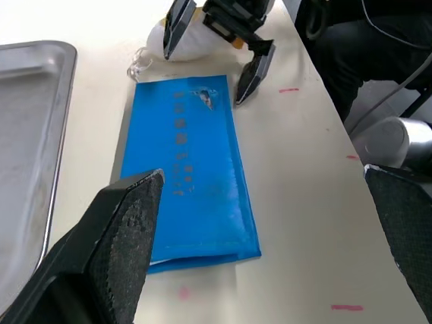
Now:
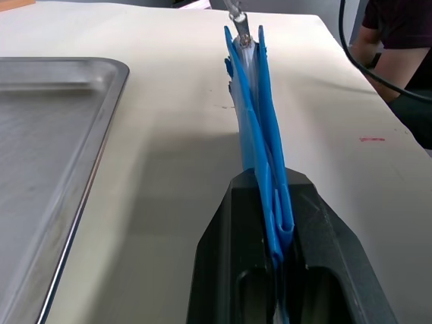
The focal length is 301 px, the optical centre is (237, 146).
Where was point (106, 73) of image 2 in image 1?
[56, 55]
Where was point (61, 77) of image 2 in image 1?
[14, 63]
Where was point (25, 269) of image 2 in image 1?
[25, 226]
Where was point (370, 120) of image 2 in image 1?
[290, 72]
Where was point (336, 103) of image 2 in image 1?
hidden
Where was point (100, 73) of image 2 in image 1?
[50, 55]
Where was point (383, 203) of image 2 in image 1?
[287, 144]
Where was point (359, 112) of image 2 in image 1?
[282, 65]
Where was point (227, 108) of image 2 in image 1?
[169, 76]
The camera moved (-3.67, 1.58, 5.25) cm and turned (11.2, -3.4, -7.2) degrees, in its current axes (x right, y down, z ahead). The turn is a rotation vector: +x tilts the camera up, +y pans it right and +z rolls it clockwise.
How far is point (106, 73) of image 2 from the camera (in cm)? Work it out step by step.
In image 1: (56, 55)
Lens distortion: small
Corrected for the turn = (56, 55) rotated by (-11.2, 3.4, 7.2) degrees = (95, 99)
Parallax in y = 99 - 73 = 26 px
Pixels from centre = 99 - 146 = -47 px
Depth = (focal length * move down - pixels from centre * move ahead) / parallax = (301 * 1.58 - (-47) * 5.25) / 26 = (475.58 - (-246.75)) / 26 = 722.33 / 26 = 27.8 cm
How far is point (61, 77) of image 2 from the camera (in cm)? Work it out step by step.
In image 1: (14, 63)
Lens distortion: small
Corrected for the turn = (14, 63) rotated by (-11.2, 3.4, 7.2) degrees = (56, 102)
Parallax in y = 102 - 77 = 25 px
Pixels from centre = 102 - 146 = -44 px
Depth = (focal length * move down - pixels from centre * move ahead) / parallax = (301 * 1.58 - (-44) * 5.25) / 25 = (475.58 - (-231)) / 25 = 706.58 / 25 = 28.3 cm
